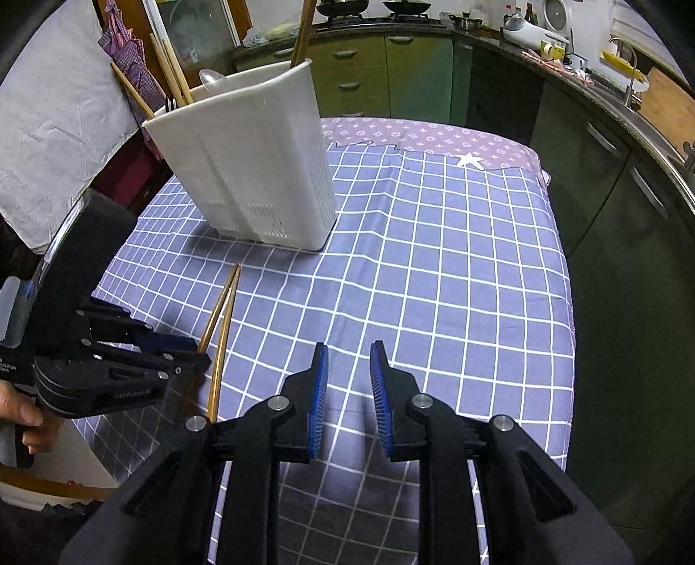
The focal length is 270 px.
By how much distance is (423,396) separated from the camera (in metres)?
0.083

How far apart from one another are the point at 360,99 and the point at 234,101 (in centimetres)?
164.5

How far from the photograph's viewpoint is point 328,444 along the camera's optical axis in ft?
0.524

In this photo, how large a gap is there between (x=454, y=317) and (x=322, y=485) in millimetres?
158

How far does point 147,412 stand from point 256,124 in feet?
0.851

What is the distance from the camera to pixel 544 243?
0.219 m

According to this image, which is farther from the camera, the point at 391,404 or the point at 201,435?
the point at 391,404

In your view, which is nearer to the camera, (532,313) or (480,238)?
(532,313)

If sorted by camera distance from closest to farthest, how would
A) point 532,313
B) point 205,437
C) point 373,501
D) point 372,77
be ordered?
point 205,437, point 373,501, point 532,313, point 372,77

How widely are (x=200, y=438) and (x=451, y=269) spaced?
0.214 meters

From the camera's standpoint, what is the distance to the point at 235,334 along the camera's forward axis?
213mm

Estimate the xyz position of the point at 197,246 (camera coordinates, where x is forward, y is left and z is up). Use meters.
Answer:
(0.276, 0.175, 0.043)

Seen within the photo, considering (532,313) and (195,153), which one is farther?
(532,313)

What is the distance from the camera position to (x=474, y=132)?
336 mm

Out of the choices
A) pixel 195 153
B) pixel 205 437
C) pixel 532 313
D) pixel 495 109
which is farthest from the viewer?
pixel 495 109

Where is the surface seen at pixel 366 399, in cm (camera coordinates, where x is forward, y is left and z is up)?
(17.4, -1.3, -8.1)

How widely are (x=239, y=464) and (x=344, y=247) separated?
207mm

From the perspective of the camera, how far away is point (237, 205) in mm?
213

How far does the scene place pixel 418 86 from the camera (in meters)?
1.272

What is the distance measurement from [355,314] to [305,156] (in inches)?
4.87

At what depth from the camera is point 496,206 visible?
0.251 metres

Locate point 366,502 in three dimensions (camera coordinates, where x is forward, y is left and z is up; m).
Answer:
(0.135, -0.013, -0.146)

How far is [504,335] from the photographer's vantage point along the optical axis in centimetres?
18.1
